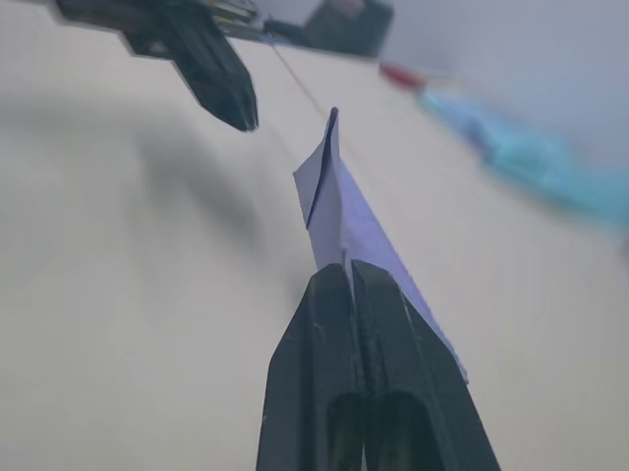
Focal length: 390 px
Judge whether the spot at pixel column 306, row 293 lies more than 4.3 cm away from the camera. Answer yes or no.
yes
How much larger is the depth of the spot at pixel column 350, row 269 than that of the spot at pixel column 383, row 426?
2.8 cm more distance.
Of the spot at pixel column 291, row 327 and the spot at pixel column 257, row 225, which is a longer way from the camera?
I think the spot at pixel column 257, row 225.
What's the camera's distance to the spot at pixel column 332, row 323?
That's 6.9 cm.
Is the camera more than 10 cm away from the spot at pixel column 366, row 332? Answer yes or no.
no
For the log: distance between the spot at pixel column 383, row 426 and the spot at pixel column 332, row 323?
Best guess: 1.8 cm.
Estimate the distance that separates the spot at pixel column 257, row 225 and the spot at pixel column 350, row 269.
Around 18.0 cm, point to point.
